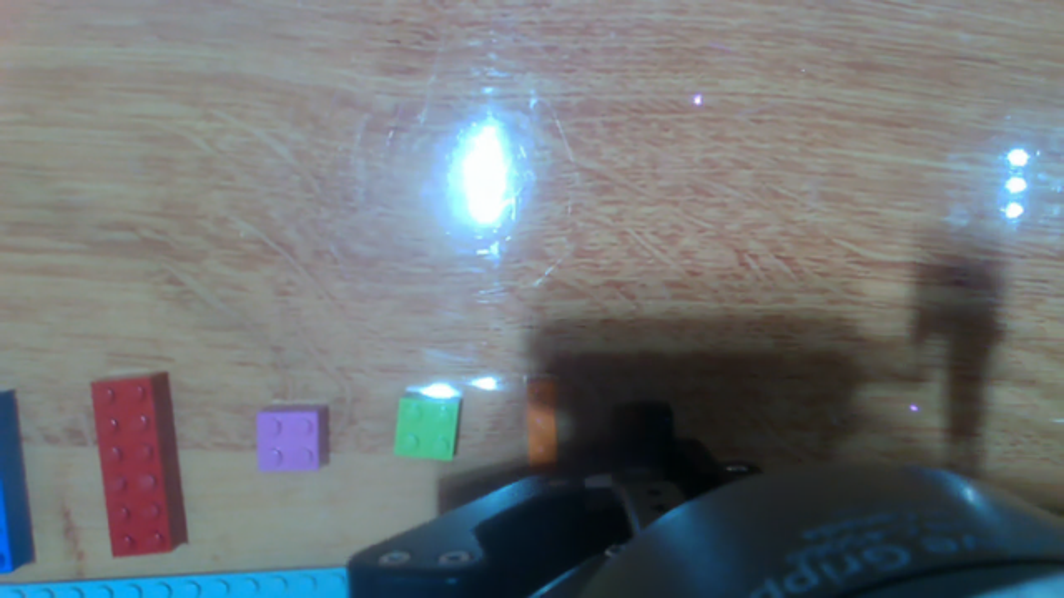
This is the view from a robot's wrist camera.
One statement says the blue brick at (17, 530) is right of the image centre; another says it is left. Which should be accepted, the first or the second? the second
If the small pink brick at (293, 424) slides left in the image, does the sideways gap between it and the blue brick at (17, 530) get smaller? yes
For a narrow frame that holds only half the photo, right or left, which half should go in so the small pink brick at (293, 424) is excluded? right
